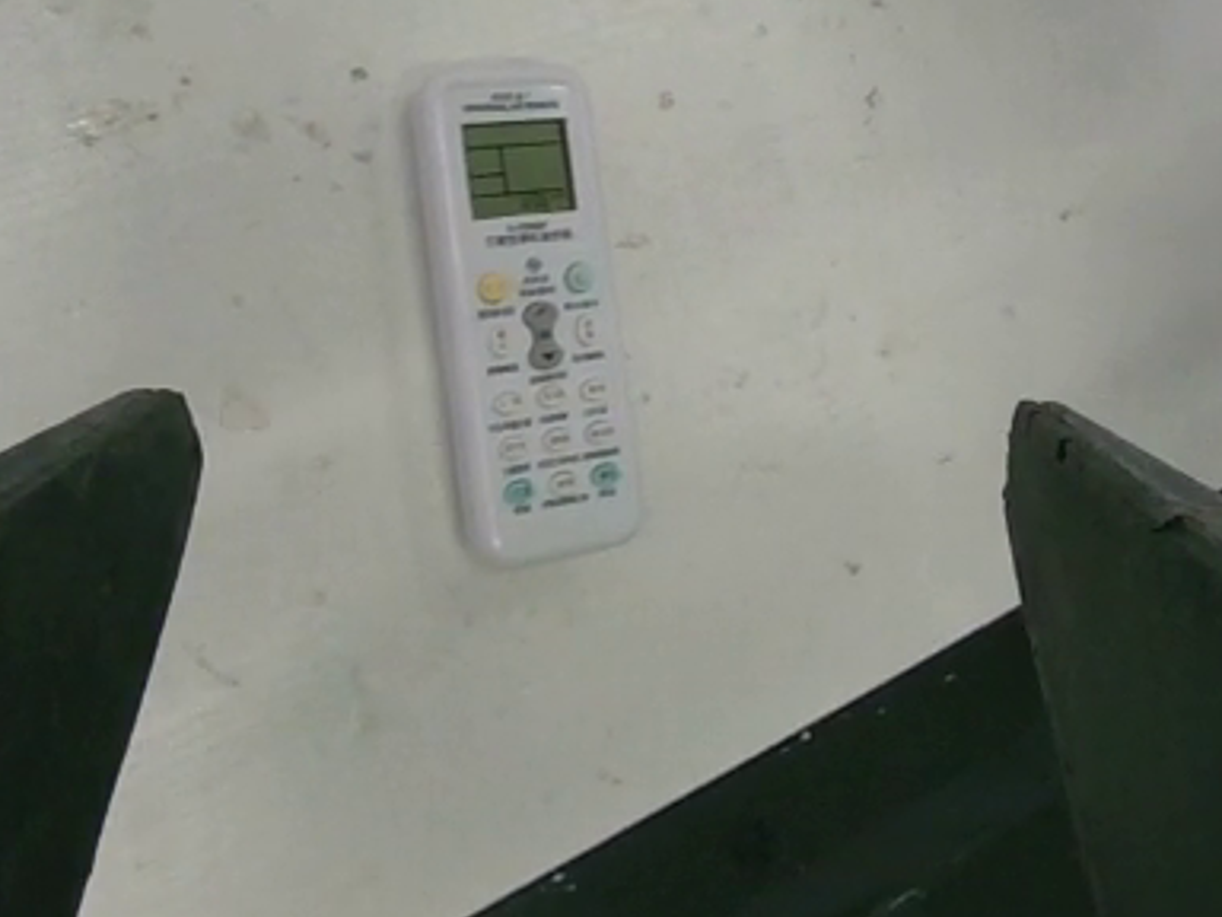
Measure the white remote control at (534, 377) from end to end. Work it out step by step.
Actual span ≈ 13.3 cm
Endpoints: (494, 60), (557, 556)
Span in the image = sqrt((557 - 494)^2 + (556 - 60)^2) = 500 px
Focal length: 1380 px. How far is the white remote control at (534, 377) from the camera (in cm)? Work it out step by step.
Distance from the camera = focal length * actual span / span in the image = 1380 * 13.3 / 500 = 36.7 cm
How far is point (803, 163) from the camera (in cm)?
43.6
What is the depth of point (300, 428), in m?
0.35
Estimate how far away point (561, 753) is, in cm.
38.0
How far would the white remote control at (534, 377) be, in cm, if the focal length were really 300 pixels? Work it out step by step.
Distance from the camera = focal length * actual span / span in the image = 300 * 13.3 / 500 = 8.0 cm
